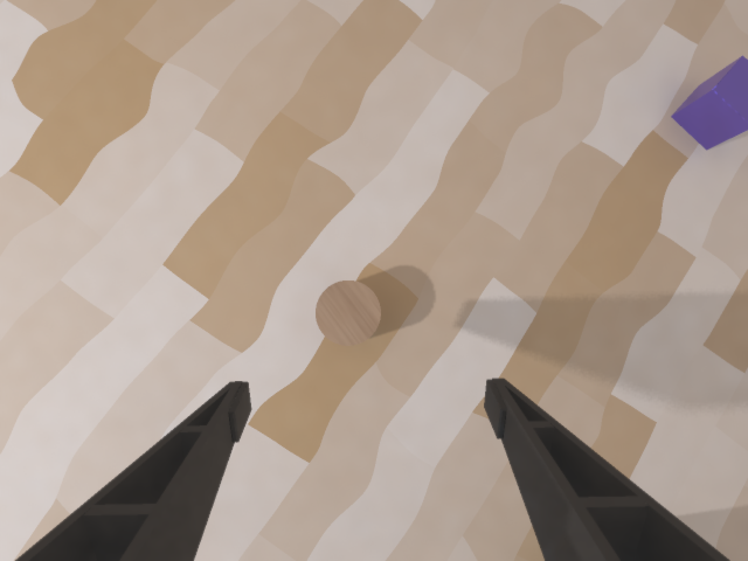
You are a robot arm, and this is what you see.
Q1. Should the end effector go left or right so it's aligned with the cube?
A1. Right

Q2. How far left or right should I steer the arm to line up with the cylinder in meters?
A2. Left 0.008 m

Q3. lateral delta fingertips to the spot at <115, 112>
I need it in meters.
A3. Left 0.119 m

Q4. Which is closer to your fingertips, the spot at <142, 246> or the spot at <560, 47>?
A4. The spot at <142, 246>

Q5. Estimate how far from the lens the cube is. I need it in meters.
A5. 0.207 m

Q6. Measured only along the gripper's pointing direction, how far away from the fingertips is the cylinder in meters?
A6. 0.056 m

Q7. quick one: wrist camera frame, up or down for the fingers to point at the cube
A7. Up

